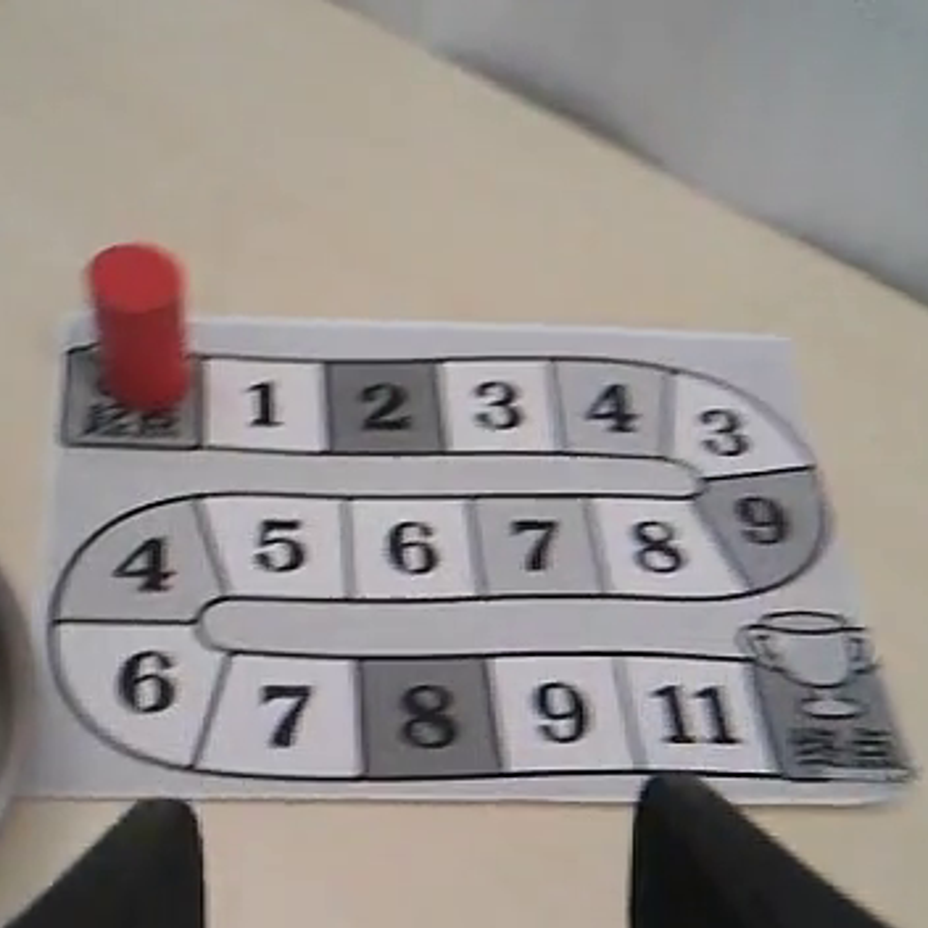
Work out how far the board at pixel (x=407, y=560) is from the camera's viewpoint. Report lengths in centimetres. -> Close to 47.0 cm.
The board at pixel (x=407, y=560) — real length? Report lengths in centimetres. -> Around 29.5 cm, longest side.
